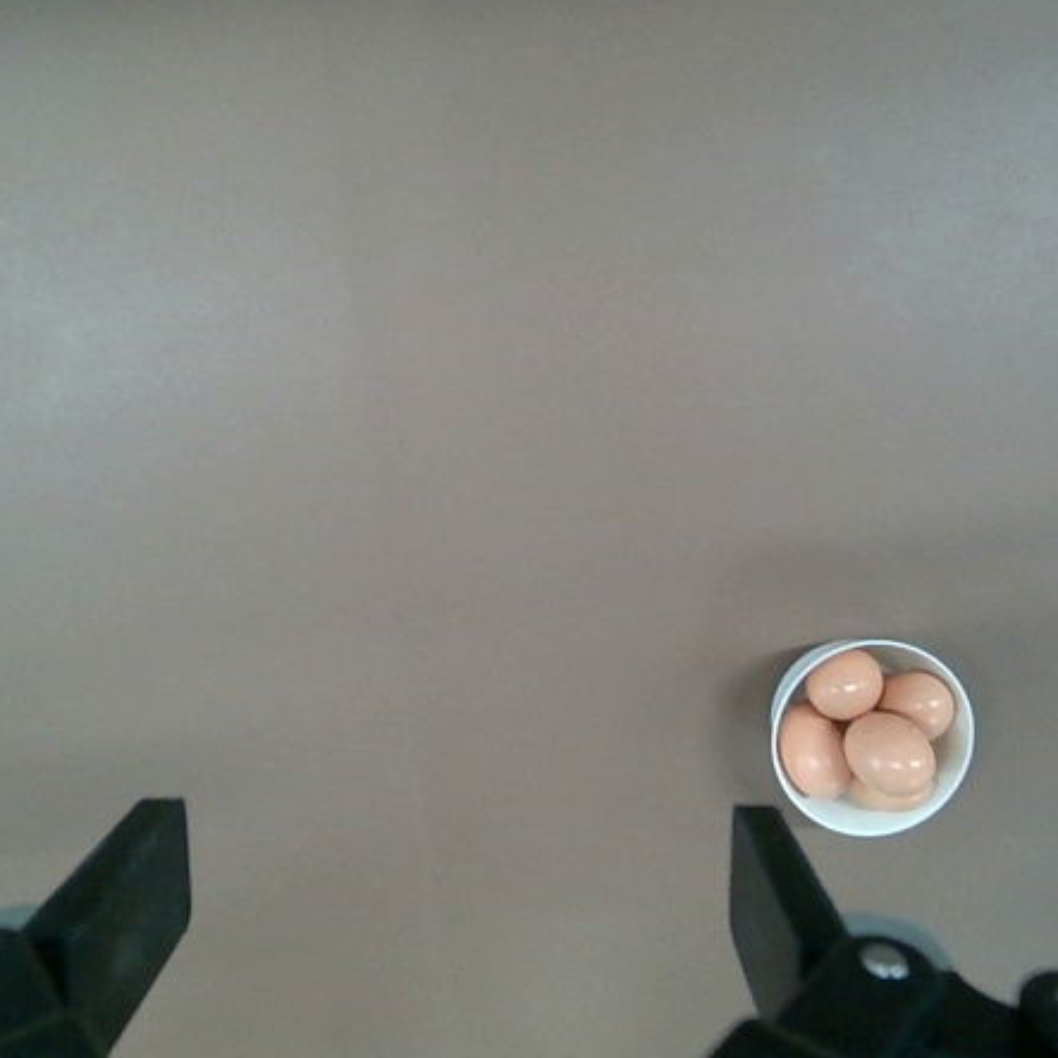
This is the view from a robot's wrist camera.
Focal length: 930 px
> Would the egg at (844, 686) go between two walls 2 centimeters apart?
no
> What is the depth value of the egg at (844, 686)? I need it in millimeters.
532 millimeters
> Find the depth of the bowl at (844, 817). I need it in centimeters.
53.9 centimeters
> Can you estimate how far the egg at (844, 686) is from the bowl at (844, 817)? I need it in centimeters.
7.9 centimeters
